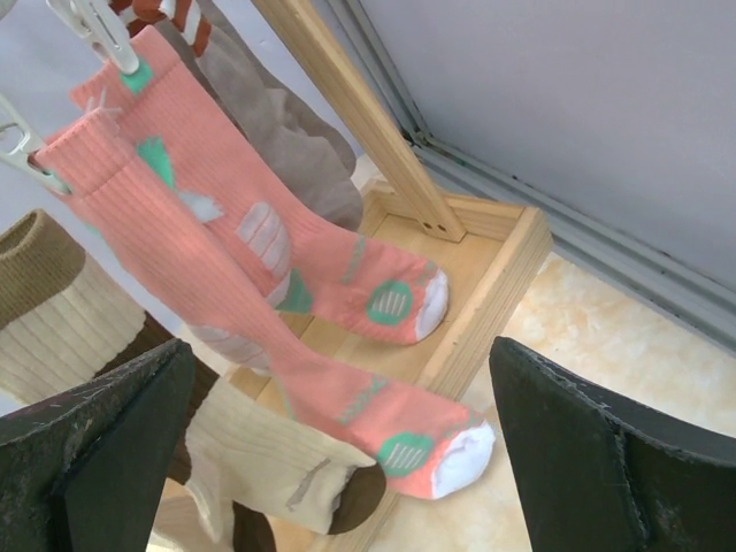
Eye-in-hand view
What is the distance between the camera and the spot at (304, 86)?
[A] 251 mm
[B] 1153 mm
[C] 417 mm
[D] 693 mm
[D] 693 mm

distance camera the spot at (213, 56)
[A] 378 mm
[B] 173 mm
[A] 378 mm

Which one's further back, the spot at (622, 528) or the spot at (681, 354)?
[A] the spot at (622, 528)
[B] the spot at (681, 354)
[B] the spot at (681, 354)

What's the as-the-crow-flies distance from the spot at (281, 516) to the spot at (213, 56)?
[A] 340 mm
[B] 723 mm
[A] 340 mm

